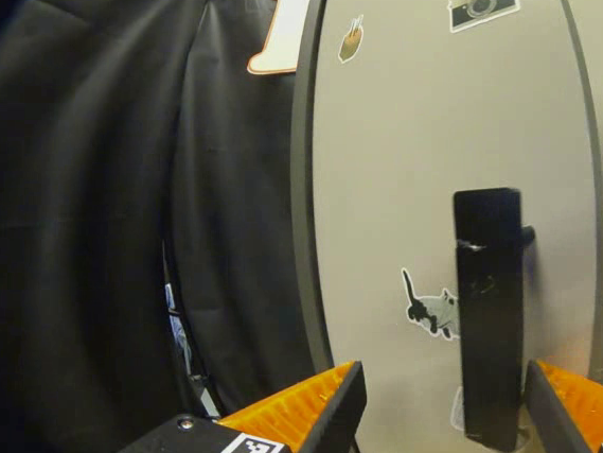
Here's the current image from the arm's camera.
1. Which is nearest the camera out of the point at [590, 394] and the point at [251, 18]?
point at [590, 394]
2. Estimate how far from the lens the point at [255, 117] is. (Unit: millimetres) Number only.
688
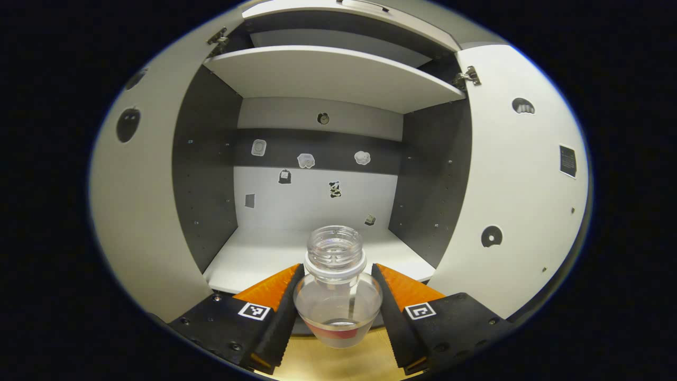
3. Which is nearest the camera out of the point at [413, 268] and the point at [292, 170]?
point at [413, 268]
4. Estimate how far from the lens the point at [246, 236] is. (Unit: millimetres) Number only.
393
